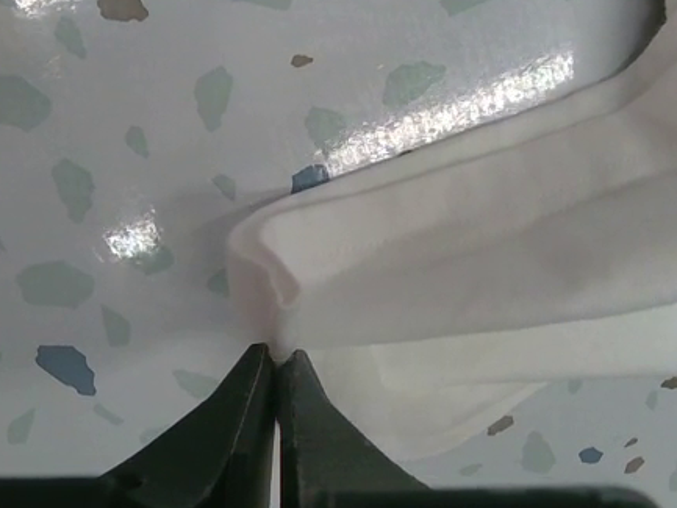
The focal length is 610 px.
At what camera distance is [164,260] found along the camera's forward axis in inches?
6.59

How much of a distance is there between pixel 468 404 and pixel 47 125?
14.7cm

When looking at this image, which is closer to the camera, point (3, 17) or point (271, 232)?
point (3, 17)

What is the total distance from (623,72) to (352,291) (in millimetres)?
94

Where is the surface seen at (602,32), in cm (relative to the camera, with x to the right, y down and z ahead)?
(6.9, -5.8, 16.1)

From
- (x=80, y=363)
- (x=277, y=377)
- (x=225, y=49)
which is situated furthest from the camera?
(x=80, y=363)

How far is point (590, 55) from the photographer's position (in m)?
0.164

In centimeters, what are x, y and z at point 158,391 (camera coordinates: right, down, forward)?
(-5.6, 4.2, 18.5)

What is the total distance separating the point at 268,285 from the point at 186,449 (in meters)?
0.088

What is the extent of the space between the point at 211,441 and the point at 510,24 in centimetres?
12.7

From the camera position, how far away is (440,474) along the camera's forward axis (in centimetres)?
22.0

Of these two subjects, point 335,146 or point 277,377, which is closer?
point 277,377

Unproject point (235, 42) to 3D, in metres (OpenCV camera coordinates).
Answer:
(-0.025, -0.051, 0.147)

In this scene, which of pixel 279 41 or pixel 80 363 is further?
pixel 80 363

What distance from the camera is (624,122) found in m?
0.164

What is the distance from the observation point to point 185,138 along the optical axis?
154 millimetres

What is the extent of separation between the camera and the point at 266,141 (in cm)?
15.8

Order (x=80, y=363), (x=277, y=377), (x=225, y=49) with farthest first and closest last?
1. (x=80, y=363)
2. (x=225, y=49)
3. (x=277, y=377)

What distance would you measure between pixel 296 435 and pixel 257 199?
87 millimetres

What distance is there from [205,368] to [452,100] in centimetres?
10.6

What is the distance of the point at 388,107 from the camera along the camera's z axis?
160mm

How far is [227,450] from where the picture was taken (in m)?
0.082

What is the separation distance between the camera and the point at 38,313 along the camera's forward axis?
168 millimetres
